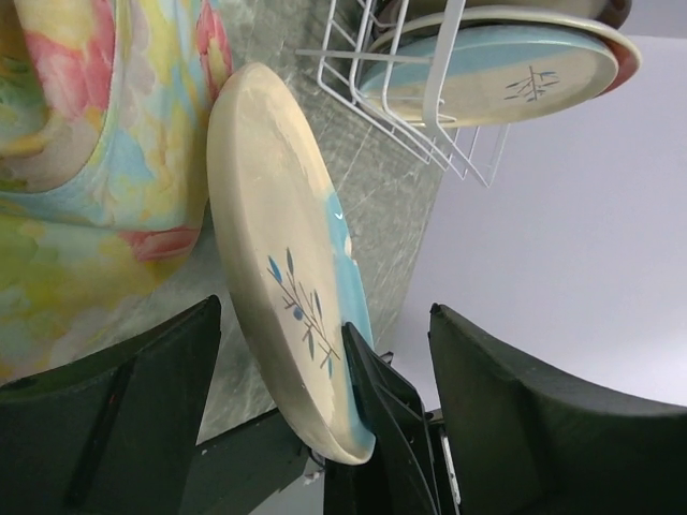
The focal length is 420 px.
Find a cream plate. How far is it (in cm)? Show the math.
Location: (277, 215)
Endpoints: (239, 70), (340, 461)
Size in pixels = √((340 − 239)² + (461 − 70)²) = 404 px
Actual size ≈ 17.2 cm
Depth = focal length × actual size / size in pixels = 420 × 17.2 / 404 = 17.9 cm
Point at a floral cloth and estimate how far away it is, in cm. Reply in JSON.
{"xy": [111, 83], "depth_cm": 10.1}
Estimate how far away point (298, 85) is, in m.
0.321
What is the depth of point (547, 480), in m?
0.065
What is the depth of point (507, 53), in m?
0.288
